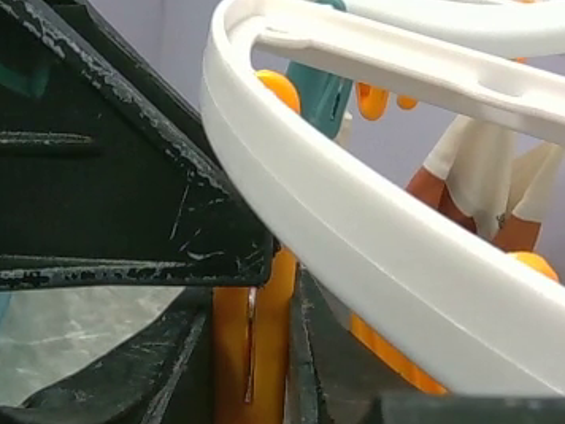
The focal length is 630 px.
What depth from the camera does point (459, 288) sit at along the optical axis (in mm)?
81

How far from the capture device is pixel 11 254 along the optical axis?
106 mm

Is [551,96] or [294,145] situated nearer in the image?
[294,145]

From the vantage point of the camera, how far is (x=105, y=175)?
10.4cm

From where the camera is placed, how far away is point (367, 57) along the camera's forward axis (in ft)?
0.543

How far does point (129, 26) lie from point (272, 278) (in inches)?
30.31

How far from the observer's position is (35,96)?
0.331 feet

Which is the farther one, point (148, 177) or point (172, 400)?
point (148, 177)

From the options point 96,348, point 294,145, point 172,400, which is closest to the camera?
point 172,400

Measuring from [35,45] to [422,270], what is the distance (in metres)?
0.070

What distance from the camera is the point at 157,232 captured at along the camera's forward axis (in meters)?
0.107

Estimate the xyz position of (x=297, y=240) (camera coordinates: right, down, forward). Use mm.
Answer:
(2, 4, 97)

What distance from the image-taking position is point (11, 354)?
0.557 m

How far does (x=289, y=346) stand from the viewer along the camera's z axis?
96mm

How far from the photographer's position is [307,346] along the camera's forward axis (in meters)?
0.099

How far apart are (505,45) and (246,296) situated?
14.6cm

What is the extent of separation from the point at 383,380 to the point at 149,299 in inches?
22.61

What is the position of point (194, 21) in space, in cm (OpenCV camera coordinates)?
(-11.4, -24.6, 80.1)

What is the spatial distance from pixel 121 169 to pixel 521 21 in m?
0.159

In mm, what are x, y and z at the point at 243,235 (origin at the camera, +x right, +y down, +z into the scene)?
(-7, 4, 108)

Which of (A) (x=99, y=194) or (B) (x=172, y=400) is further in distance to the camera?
(A) (x=99, y=194)

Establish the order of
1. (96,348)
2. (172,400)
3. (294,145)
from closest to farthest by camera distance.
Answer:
(172,400) < (294,145) < (96,348)

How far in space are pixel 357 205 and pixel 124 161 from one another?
0.133 feet
